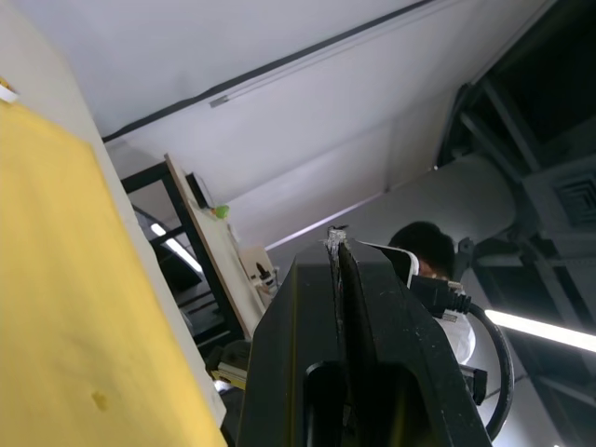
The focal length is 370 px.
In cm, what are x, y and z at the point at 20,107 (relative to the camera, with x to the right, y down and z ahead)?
(-33.7, -13.5, 44.8)

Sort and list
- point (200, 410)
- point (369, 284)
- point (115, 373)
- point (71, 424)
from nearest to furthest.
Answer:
point (369, 284)
point (71, 424)
point (115, 373)
point (200, 410)

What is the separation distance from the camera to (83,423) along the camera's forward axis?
0.276 meters

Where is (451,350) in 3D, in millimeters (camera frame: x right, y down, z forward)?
(27, 23, 61)

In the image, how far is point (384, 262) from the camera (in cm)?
7.9

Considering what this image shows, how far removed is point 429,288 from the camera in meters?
0.199

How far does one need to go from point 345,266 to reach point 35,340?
29.3 cm

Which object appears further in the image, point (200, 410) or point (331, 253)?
point (200, 410)

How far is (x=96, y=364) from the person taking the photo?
1.087ft

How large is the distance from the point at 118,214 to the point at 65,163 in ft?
0.425

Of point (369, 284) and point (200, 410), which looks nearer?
point (369, 284)

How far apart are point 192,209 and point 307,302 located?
1335 mm

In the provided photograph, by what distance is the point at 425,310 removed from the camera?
0.217ft

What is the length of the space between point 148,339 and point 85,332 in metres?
0.143

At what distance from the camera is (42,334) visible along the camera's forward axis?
28.2cm

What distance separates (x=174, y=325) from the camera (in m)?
0.612

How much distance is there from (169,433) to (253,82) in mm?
1292

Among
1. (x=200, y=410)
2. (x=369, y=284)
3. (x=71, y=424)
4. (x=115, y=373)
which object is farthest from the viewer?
(x=200, y=410)

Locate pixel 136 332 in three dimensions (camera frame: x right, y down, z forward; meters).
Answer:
(-0.195, 0.144, 0.449)

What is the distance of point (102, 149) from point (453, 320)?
27.95 inches

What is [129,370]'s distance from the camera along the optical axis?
384 mm

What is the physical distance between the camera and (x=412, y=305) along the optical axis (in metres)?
0.067

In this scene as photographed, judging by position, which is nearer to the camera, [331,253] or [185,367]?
[331,253]
